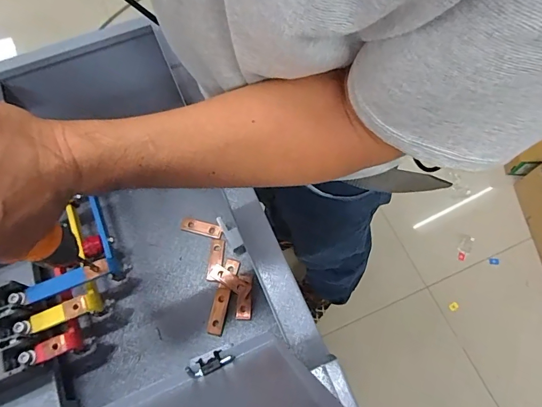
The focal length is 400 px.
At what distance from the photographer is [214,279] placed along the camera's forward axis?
1.818 ft

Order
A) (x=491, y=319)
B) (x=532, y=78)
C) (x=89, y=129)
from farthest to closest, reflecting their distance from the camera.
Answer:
(x=491, y=319)
(x=89, y=129)
(x=532, y=78)

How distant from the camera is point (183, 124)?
0.894 feet

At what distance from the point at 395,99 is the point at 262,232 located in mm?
239

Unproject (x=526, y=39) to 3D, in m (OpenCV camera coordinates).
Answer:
(0.098, -0.063, 0.154)

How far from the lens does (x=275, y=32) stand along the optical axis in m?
0.210

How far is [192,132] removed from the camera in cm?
27.2

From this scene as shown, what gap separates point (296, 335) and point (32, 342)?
0.993ft

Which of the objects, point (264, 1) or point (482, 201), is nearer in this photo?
point (264, 1)

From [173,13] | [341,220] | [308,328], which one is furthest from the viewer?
[341,220]

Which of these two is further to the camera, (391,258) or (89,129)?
(391,258)

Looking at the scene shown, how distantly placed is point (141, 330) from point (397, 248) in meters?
0.902

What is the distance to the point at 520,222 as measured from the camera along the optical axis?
1252 millimetres

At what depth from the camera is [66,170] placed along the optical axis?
0.838ft

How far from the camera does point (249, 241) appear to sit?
42.8 cm

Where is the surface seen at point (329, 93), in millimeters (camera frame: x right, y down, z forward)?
(42, -79, 285)

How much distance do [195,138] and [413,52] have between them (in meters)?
0.147

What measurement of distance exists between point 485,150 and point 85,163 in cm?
24.7

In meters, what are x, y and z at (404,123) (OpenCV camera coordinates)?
(0.078, -0.047, 0.233)

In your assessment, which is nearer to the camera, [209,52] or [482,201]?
[209,52]

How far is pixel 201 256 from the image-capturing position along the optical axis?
0.573 metres

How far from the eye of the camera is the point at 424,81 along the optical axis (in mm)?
197

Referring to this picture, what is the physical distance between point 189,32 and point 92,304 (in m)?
0.346
